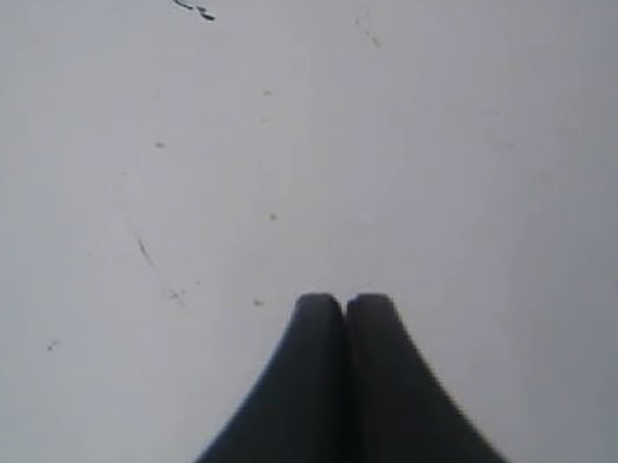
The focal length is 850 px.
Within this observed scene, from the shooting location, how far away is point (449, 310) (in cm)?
22.8

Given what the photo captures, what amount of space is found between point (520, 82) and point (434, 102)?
24 mm

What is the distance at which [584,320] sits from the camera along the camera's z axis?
0.224 m

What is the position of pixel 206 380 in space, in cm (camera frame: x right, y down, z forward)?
(-2.7, 3.9, 23.5)

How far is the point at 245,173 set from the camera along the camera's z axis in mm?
235

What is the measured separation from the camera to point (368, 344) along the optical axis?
0.101 metres

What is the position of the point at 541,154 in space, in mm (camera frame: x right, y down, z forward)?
(62, -21, 226)

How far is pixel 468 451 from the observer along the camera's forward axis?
3.16 inches

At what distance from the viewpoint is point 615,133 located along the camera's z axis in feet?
0.735

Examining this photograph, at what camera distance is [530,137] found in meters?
0.227

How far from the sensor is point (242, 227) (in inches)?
9.23

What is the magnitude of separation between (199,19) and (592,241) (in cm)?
12.4

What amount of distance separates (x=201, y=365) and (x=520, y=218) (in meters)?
0.094

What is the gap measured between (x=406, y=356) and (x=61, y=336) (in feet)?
0.531

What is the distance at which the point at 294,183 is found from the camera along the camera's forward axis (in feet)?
0.765

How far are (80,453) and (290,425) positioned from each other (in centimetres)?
16.9

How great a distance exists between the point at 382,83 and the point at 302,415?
158 millimetres

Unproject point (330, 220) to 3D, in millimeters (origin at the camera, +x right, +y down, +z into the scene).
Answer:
(6, -3, 232)
